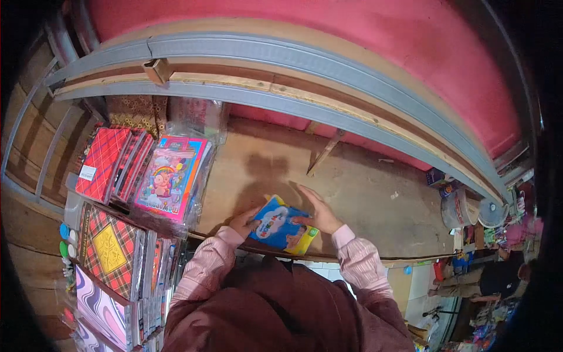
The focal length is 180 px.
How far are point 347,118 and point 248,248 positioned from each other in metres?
0.44

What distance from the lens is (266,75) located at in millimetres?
239

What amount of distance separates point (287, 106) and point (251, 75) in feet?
0.24

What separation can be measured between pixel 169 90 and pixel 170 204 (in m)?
0.38

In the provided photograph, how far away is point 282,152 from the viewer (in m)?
0.70

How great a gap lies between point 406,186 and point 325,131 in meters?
0.51

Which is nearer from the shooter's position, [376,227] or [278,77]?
[278,77]

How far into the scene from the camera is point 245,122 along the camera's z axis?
70.3 centimetres

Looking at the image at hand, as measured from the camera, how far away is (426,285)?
1147mm

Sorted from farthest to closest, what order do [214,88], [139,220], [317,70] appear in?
[139,220]
[214,88]
[317,70]

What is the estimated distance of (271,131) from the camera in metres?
0.72

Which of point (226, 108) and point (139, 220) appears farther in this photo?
point (226, 108)

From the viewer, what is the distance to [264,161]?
2.196ft

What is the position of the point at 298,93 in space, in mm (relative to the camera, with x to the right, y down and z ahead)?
(33, -112, 227)

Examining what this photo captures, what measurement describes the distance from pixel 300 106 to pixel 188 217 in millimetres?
465

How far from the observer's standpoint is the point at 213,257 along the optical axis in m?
0.35

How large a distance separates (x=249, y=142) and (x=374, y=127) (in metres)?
0.52

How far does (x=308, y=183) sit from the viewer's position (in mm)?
657

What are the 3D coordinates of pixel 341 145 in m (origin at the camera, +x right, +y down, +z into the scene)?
(0.292, -0.131, 0.738)

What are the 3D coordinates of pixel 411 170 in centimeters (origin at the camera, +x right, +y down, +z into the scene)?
(74.9, -3.0, 77.1)

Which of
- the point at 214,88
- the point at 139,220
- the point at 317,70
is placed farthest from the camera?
the point at 139,220

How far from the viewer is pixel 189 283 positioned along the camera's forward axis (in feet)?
1.01

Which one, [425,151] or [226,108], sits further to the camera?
[226,108]
